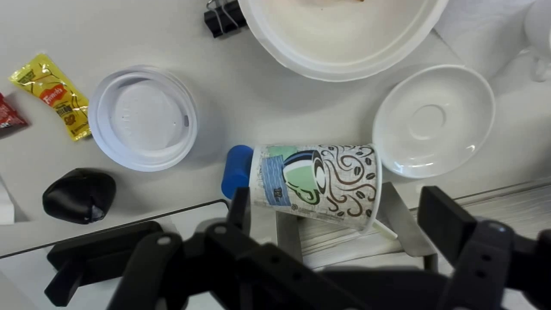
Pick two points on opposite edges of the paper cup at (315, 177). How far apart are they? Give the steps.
True size ≈ 6.6 cm
Edges: (315, 145), (316, 219)
Apparent size = √((316 − 315)² + (219 − 145)²) = 74 px
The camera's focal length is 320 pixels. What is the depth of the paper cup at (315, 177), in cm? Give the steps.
Depth = focal length × true size ÷ apparent size = 320 × 6.6 ÷ 74 = 28.5 cm
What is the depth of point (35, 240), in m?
0.380
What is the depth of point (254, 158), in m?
0.288
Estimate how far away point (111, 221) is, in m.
0.372
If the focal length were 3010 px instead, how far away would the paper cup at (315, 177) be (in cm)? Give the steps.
Depth = focal length × true size ÷ apparent size = 3010 × 6.6 ÷ 74 = 268.5 cm
